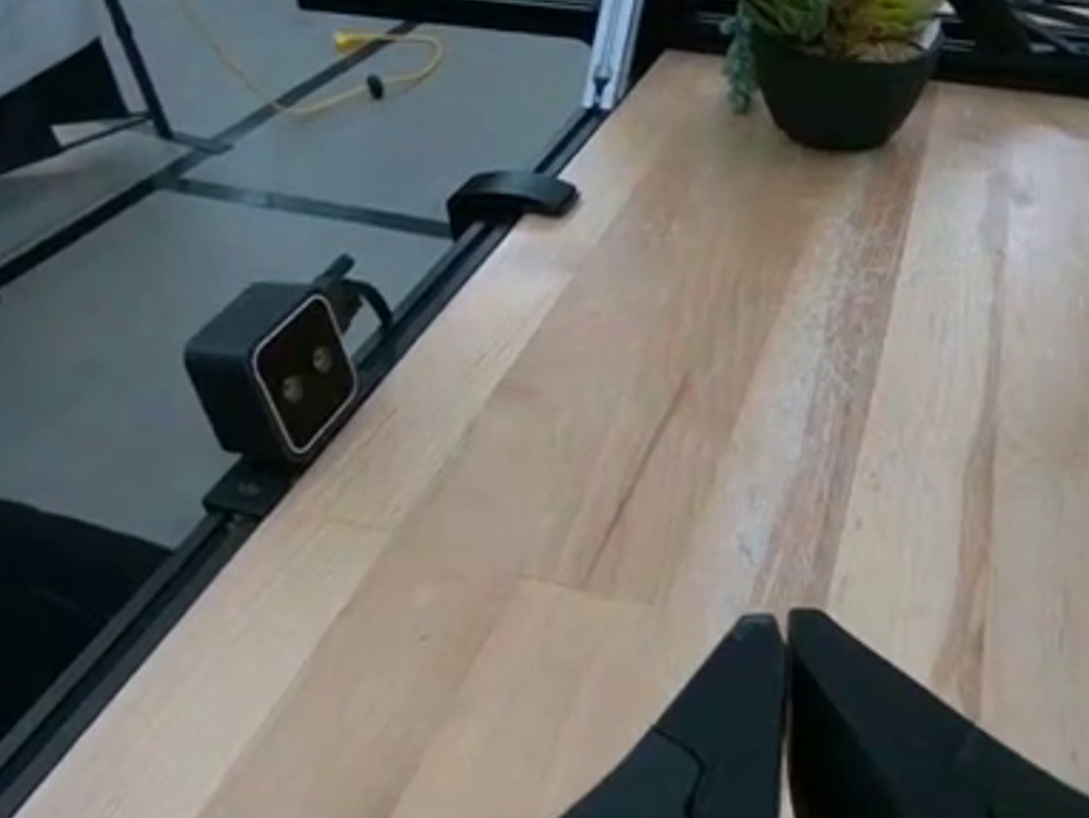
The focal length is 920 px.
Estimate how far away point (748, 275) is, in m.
0.405
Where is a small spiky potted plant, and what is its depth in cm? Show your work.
Location: (833, 41)
Edge pixels: (728, 61), (933, 61)
Span in the image = 933 − 728 = 205 px
Physical span ≈ 10.8 cm
Depth = focal length × physical span / span in the image = 920 × 10.8 / 205 = 48.5 cm
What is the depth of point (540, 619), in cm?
27.2
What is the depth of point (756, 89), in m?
0.531
